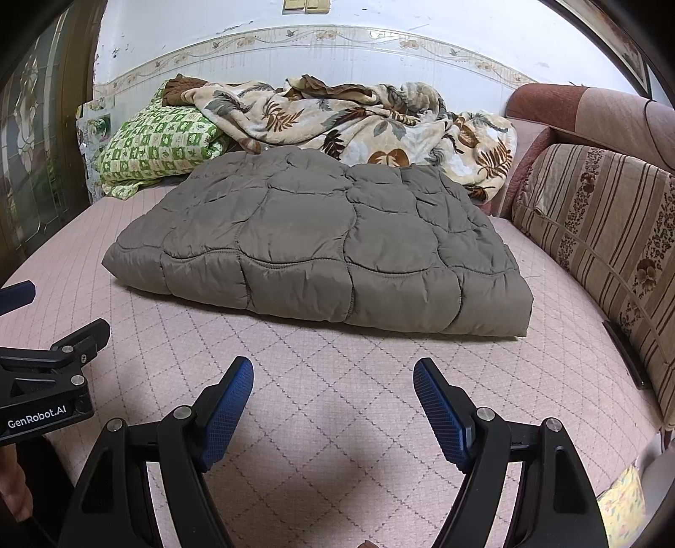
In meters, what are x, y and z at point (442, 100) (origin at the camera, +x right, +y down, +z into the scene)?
(0.356, -0.620, 0.618)

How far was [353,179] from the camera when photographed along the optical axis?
1.188 ft

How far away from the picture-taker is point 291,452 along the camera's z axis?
0.157 metres

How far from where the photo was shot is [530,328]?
0.267 metres

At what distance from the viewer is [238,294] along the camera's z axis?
0.785 feet

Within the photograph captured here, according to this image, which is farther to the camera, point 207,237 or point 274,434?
point 207,237

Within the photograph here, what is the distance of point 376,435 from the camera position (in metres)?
0.172

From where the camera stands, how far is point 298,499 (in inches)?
5.13

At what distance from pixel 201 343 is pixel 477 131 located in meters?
0.878

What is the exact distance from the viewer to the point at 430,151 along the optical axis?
56.2 cm

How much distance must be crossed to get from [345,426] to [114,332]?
0.886 feet

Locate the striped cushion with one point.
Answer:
(599, 227)

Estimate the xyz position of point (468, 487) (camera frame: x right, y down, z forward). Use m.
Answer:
(0.033, 0.048, 0.043)

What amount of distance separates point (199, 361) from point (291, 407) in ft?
0.321

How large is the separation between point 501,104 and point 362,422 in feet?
3.839

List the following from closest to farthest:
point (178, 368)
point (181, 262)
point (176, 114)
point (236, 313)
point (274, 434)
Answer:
point (274, 434)
point (178, 368)
point (181, 262)
point (236, 313)
point (176, 114)

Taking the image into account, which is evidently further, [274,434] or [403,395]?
[403,395]

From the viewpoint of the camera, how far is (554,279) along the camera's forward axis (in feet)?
1.258
